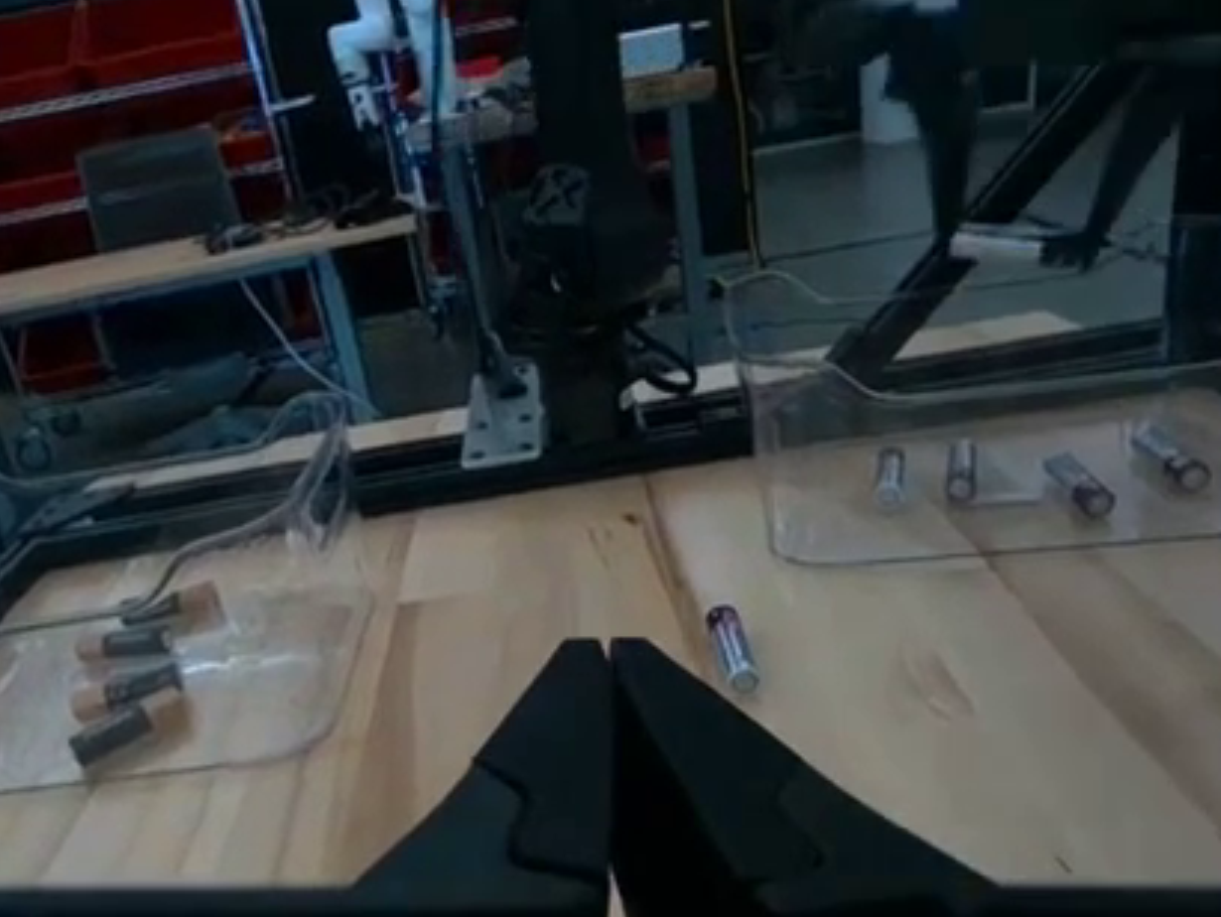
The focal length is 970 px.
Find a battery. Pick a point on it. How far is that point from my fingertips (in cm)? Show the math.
Where the fingertips would meet: at (599, 683), depth ≈ 11.0 cm
Battery: at (1088, 492), depth ≈ 44.1 cm
Ahead = object depth - fingertip depth = 44.1 - 11.0 = 33.1 cm
Right of the fingertips ≈ 25.6 cm
Down from the fingertips ≈ -2.9 cm
Distance = sqrt(ahead^2 + right^2 + down^2) = sqrt(33.1^2 + 25.6^2 + (-2.9)^2) = 41.9 cm
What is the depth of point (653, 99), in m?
2.431
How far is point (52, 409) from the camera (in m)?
3.409
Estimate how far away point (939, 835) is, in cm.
29.8
